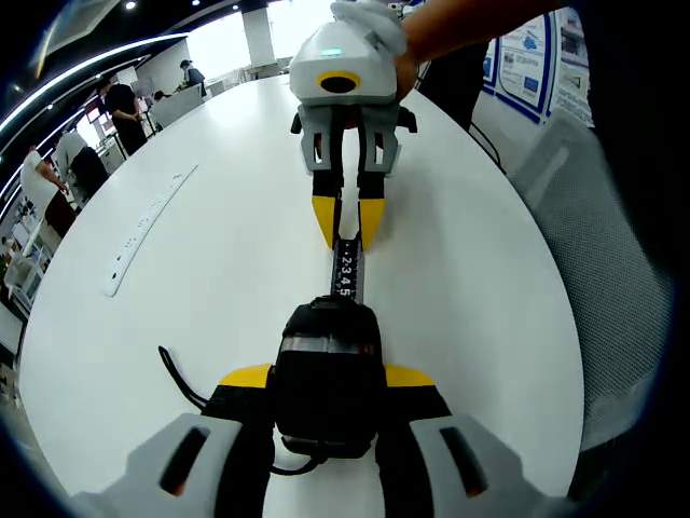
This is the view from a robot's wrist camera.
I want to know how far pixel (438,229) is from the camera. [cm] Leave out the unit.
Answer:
22.2
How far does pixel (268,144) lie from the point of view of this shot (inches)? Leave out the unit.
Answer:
14.5
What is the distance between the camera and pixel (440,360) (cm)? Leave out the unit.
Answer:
14.6
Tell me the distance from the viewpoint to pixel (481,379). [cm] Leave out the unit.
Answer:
13.2
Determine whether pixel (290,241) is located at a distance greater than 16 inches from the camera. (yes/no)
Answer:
No
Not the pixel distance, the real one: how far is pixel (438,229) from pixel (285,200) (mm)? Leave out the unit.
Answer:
178
